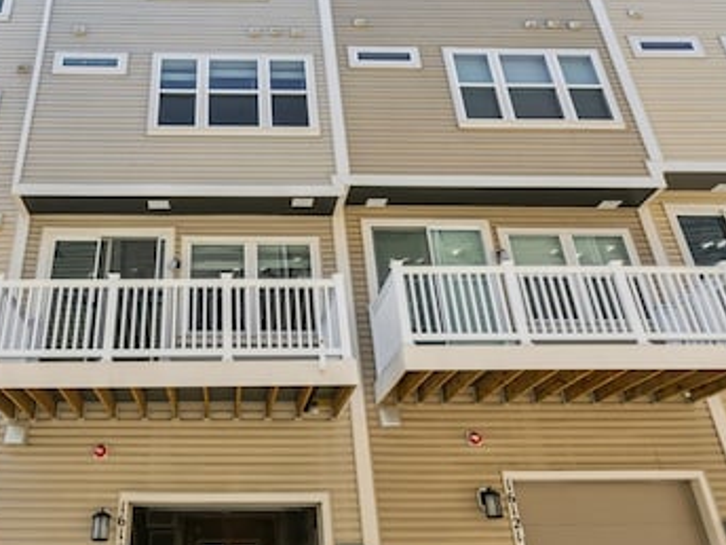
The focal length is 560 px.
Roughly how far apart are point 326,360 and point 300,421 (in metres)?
1.32

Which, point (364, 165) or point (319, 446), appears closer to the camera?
point (319, 446)

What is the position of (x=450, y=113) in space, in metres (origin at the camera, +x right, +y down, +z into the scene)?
(1.19, -2.37, 8.86)

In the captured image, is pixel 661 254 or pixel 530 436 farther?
pixel 661 254

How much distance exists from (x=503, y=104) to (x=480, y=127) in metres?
0.64

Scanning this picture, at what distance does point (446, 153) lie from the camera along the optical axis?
27.8ft

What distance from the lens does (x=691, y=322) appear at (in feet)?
23.4

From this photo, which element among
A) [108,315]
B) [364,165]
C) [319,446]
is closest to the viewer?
[108,315]

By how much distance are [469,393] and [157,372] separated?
3.88 m

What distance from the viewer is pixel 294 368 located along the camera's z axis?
18.9 feet

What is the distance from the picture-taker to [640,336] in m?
6.69

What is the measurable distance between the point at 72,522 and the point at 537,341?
18.1 ft

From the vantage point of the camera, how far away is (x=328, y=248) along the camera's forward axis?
25.7 ft

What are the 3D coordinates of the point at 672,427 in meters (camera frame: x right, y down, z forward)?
(3.65, 1.92, 7.89)

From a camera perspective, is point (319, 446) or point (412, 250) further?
point (412, 250)

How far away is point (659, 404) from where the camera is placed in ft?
26.2

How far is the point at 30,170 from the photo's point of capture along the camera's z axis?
6.88 metres

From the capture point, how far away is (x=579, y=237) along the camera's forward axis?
886 centimetres

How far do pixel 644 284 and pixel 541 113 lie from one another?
3.19 m

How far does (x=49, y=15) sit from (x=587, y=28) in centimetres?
871

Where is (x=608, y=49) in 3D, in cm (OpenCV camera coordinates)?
(370, -352, 999)

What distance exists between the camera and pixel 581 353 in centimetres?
648

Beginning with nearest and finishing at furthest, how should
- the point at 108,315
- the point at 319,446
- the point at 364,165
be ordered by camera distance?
the point at 108,315 → the point at 319,446 → the point at 364,165
